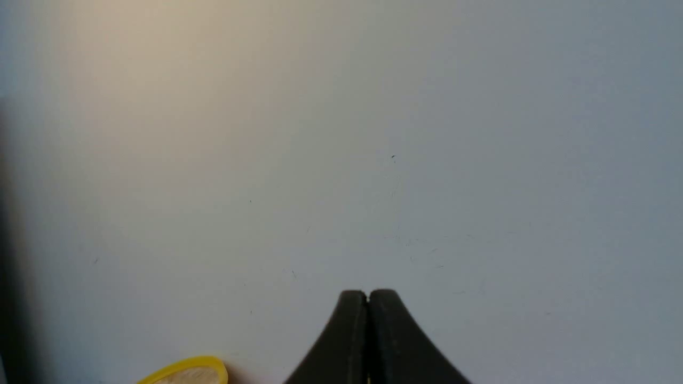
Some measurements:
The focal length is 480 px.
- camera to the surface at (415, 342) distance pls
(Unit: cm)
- Approximately 8.9cm.
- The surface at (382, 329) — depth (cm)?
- Approximately 9.4cm.
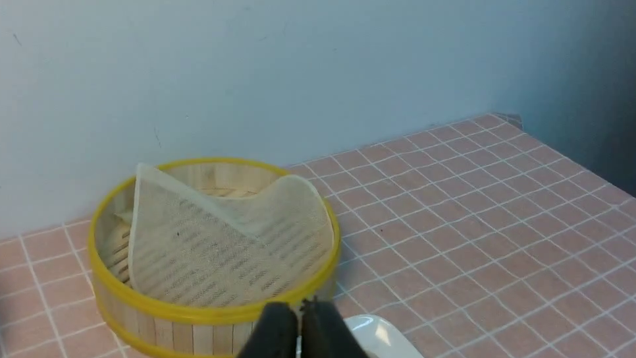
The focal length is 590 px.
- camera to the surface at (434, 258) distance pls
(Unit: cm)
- Approximately 71.6cm.
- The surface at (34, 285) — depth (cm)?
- Approximately 60.8cm.
